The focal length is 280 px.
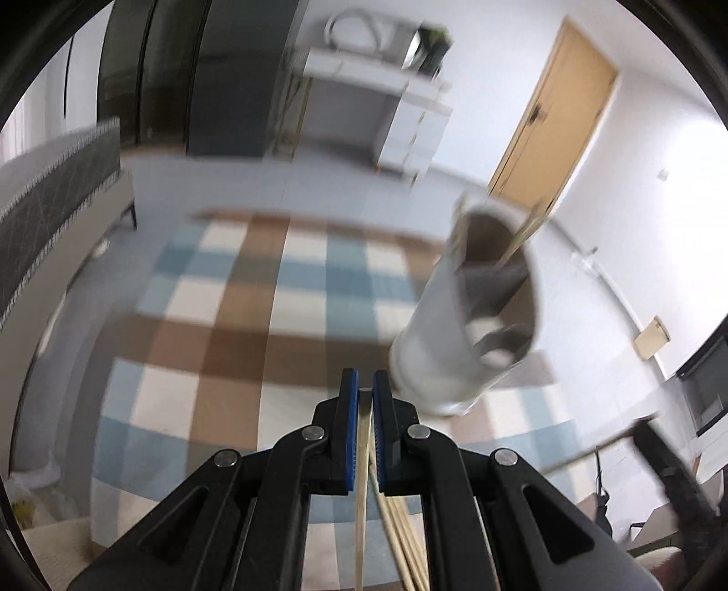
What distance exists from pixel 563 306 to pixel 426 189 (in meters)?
1.167

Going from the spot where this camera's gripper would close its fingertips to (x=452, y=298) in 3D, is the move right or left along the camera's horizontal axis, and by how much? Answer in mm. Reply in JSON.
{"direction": "right", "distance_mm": 68}

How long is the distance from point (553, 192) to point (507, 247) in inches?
118.72

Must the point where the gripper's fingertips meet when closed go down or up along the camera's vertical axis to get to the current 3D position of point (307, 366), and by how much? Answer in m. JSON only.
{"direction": "down", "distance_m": 0.023}

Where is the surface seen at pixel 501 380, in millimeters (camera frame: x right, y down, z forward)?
(186, 95, 337)

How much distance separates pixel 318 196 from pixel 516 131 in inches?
75.44

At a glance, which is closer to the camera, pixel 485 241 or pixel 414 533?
pixel 414 533

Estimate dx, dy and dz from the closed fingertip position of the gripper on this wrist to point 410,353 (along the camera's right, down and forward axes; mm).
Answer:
(46, 7, 138)

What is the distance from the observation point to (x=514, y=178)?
7.117 ft

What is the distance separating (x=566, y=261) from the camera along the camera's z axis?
73.40 inches

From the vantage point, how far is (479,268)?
222 mm

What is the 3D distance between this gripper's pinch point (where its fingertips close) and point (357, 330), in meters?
0.200

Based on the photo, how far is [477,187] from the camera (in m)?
2.254

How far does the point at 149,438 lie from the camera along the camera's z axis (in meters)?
0.176

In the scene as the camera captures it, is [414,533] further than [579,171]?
No

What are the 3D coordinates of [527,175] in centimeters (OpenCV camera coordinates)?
(158.0, -129.5, 214.1)

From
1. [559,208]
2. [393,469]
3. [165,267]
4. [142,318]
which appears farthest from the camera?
[559,208]

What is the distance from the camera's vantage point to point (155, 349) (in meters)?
0.233

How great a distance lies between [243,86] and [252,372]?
154.4cm

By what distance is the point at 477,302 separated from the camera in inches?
10.31

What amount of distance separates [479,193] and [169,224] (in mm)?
2312

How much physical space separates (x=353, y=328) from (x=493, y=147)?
2.434 m

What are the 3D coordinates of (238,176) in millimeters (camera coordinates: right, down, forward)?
(-637, -687, 1222)

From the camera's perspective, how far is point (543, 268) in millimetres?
1536

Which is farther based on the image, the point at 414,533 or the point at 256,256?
the point at 256,256

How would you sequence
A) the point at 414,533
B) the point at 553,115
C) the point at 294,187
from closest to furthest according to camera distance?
the point at 414,533 < the point at 294,187 < the point at 553,115

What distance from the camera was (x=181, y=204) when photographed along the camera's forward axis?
953 mm
